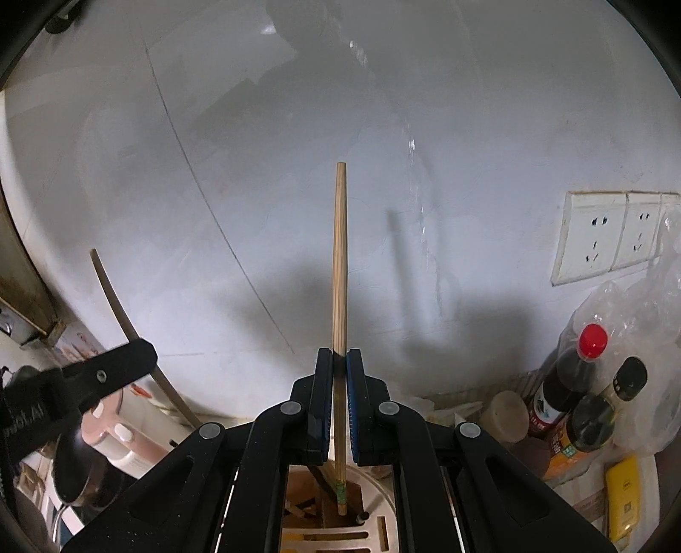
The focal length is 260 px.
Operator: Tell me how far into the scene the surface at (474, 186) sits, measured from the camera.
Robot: ~15.1 centimetres.
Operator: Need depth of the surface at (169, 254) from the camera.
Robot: ~19.9 centimetres.
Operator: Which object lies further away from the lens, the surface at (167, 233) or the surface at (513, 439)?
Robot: The surface at (513, 439).
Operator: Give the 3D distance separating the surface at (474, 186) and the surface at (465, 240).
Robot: ~4.3 centimetres.
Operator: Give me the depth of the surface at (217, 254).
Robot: ~19.7 centimetres.
